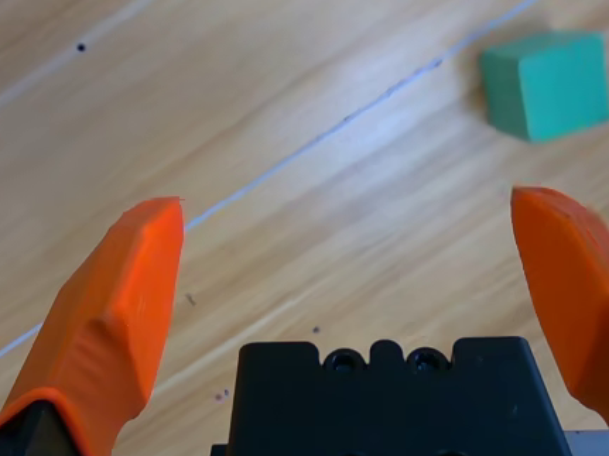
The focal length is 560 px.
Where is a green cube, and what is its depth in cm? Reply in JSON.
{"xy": [544, 86], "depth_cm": 24.1}
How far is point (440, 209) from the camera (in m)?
0.296
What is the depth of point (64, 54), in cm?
24.7
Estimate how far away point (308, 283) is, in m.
0.297
